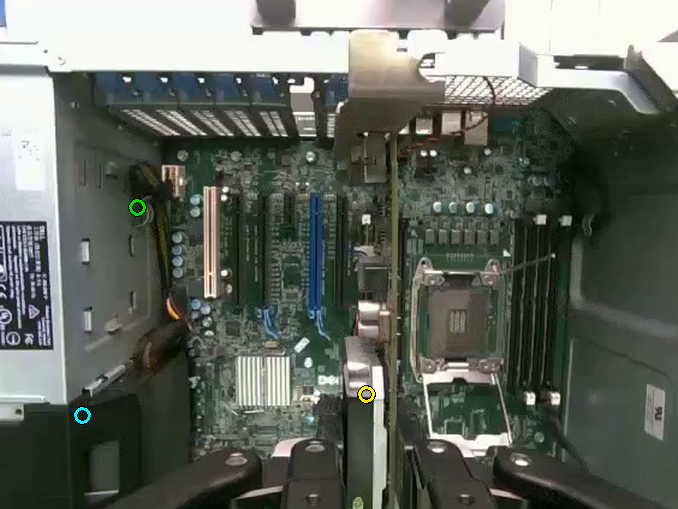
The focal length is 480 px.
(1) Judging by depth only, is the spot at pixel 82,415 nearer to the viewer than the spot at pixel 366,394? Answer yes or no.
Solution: no
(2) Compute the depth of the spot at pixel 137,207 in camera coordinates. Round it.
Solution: 0.33 metres
